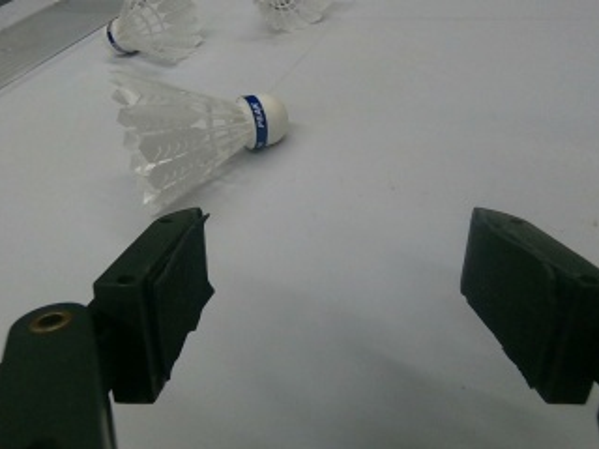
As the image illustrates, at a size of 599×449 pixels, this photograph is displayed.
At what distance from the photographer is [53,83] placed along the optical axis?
32.5 cm

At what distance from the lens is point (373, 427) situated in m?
0.112

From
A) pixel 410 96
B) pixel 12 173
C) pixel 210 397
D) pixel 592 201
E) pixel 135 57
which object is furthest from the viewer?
pixel 135 57

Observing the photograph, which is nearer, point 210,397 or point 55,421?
point 55,421

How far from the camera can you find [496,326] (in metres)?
0.085

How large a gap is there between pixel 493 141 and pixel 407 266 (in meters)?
0.083

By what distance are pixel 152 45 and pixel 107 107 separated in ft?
0.267

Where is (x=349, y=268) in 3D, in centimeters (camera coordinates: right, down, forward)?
(1.8, 1.6, 15.0)

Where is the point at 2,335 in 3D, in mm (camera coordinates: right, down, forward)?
(-115, 43, 157)

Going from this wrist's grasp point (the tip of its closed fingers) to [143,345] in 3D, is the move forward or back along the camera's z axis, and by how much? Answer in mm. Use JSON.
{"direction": "back", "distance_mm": 44}

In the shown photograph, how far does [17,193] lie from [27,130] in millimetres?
76

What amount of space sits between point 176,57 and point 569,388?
0.323 m

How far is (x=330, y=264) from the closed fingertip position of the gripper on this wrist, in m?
0.041

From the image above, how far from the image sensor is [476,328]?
12.6 cm

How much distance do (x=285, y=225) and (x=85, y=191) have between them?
116 millimetres

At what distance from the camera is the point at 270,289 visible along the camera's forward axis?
0.492ft

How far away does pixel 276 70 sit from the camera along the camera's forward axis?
27.0cm

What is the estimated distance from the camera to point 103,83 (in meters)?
0.306

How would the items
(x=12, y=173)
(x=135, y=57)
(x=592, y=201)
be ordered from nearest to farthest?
1. (x=592, y=201)
2. (x=12, y=173)
3. (x=135, y=57)

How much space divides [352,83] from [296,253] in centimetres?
13.0

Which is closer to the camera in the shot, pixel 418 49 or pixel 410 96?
pixel 410 96

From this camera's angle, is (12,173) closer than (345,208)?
No

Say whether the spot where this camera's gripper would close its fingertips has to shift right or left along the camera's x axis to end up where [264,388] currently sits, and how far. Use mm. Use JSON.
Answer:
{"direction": "left", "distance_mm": 20}

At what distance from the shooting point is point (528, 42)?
240 millimetres

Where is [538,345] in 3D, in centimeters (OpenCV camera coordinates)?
(4.3, 2.2, 7.3)

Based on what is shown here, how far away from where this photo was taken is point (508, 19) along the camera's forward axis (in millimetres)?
264

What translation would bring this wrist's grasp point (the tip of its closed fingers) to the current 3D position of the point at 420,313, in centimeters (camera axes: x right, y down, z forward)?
(3.0, 2.3, 2.1)
